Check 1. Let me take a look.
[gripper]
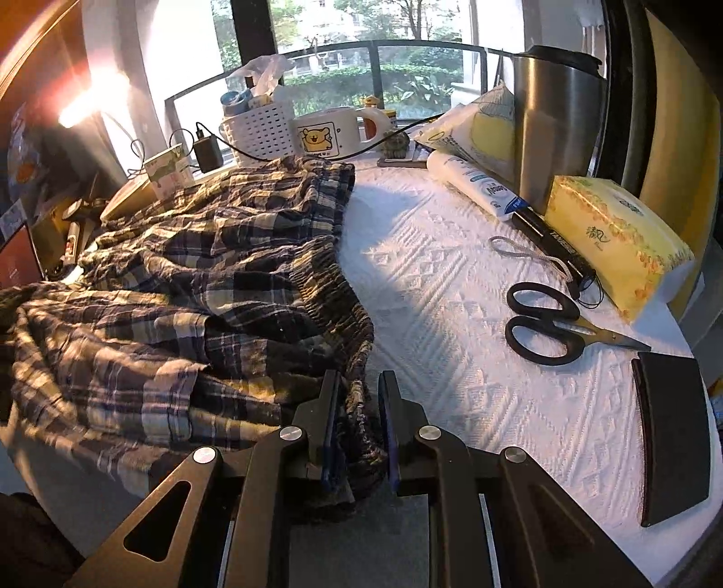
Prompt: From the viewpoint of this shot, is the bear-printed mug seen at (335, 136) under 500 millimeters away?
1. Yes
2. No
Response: 1

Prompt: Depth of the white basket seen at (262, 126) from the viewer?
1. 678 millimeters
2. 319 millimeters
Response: 2

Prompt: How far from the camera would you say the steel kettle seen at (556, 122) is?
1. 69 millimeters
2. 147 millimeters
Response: 2

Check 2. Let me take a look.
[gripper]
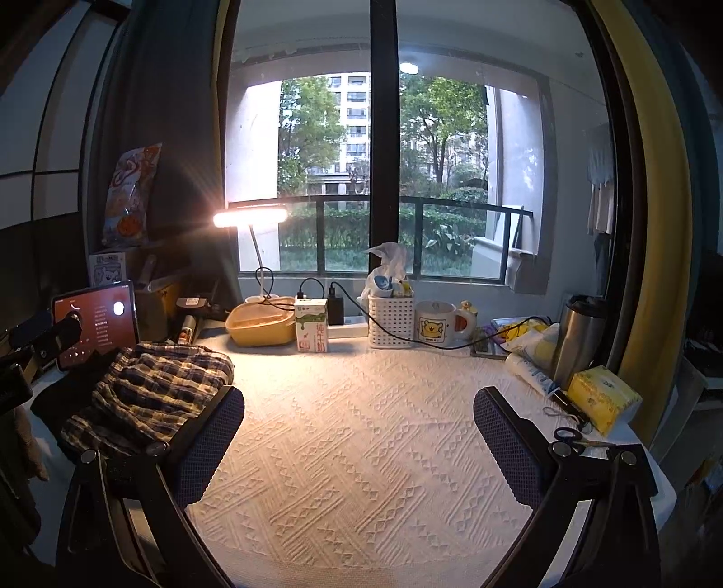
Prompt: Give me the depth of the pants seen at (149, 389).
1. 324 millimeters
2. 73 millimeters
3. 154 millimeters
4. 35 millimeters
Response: 1

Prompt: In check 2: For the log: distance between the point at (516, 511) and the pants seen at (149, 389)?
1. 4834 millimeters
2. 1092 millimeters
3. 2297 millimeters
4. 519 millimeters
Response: 4

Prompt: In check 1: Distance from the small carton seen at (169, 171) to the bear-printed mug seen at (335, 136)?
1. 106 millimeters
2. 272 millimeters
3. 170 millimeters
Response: 2

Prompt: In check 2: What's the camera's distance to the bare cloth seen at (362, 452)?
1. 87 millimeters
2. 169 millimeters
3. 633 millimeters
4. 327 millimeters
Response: 4

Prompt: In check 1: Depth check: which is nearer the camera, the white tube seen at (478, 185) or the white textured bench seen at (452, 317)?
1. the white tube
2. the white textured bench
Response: 2

